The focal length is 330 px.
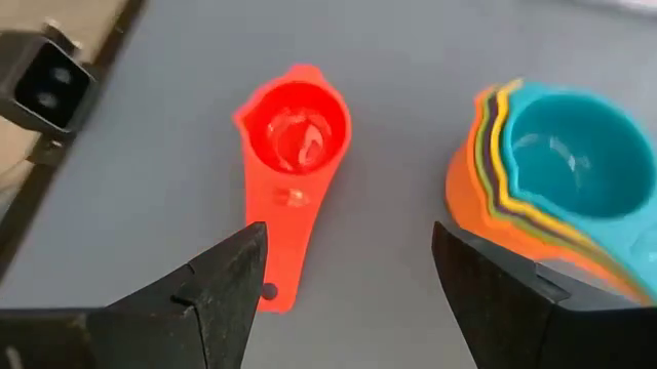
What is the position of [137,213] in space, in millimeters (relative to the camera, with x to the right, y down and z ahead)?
(-115, 16, 200)

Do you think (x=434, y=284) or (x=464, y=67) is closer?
(x=434, y=284)

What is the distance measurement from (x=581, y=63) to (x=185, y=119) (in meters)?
0.280

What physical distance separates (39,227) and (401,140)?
22.8cm

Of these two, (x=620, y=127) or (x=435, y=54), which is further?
(x=435, y=54)

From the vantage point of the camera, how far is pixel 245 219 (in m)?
0.199

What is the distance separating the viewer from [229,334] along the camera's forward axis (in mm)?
74

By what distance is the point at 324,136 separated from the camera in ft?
0.675

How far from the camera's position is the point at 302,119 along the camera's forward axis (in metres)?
0.209

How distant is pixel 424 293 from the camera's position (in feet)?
0.605

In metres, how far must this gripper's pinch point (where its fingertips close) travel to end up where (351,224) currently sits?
0.089

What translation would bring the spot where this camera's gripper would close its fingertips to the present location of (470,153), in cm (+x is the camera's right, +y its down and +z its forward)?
(5.5, -3.4, 4.5)

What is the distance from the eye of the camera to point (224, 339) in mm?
72

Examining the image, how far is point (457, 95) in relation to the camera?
0.746 feet

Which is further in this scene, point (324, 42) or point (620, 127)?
point (324, 42)

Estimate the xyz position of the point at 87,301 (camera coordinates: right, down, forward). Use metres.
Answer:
(-0.133, 0.064, 0.184)

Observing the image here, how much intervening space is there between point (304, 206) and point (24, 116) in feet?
0.528

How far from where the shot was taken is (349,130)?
0.193m

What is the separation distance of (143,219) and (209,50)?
128 mm

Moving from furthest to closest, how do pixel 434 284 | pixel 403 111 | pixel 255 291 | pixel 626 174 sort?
pixel 403 111 → pixel 434 284 → pixel 626 174 → pixel 255 291

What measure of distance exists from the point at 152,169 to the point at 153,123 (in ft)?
0.110

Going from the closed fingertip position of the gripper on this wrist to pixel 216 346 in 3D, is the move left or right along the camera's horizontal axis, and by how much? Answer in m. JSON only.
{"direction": "left", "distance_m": 0.033}

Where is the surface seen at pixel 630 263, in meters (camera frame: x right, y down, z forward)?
(0.114, 0.029, 0.125)

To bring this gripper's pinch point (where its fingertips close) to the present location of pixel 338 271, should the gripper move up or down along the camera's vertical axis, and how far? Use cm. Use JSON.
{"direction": "down", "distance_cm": 2.9}

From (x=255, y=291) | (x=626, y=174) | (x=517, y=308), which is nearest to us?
(x=517, y=308)

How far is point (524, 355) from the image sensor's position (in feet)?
0.217

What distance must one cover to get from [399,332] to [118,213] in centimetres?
17.8
